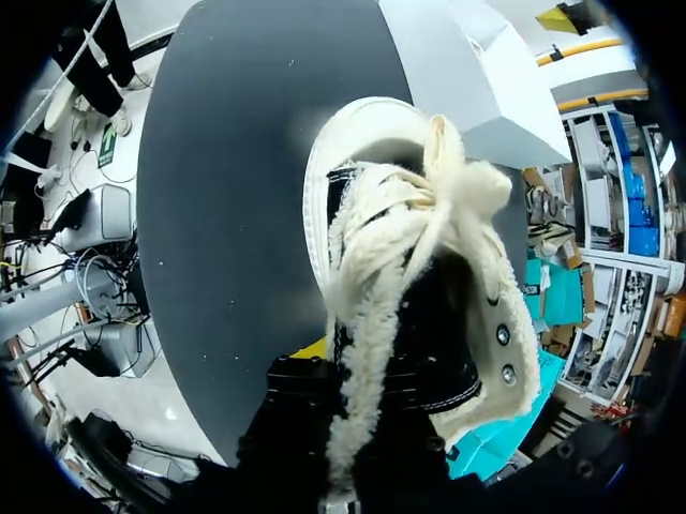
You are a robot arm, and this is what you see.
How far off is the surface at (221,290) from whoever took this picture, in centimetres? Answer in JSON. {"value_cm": 22}
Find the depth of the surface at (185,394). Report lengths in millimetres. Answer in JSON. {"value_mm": 213}
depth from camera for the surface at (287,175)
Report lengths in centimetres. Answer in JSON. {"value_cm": 23}
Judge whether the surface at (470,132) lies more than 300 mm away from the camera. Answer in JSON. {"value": false}
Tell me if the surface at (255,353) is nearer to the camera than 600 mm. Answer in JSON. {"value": true}
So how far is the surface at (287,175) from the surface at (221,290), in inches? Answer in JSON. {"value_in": 6}
